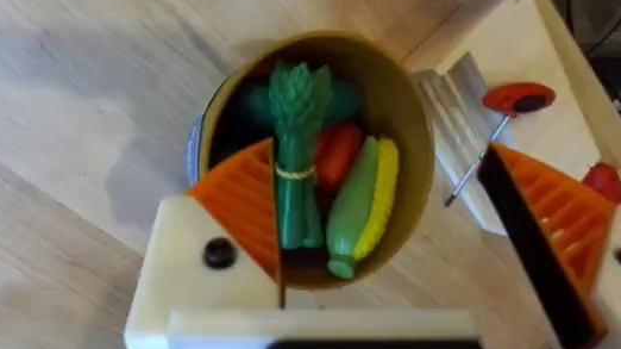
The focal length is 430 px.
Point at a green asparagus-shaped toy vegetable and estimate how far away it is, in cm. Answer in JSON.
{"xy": [300, 87], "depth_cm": 23.7}
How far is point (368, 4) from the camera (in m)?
0.365
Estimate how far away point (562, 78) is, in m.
0.387
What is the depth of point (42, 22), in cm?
27.0
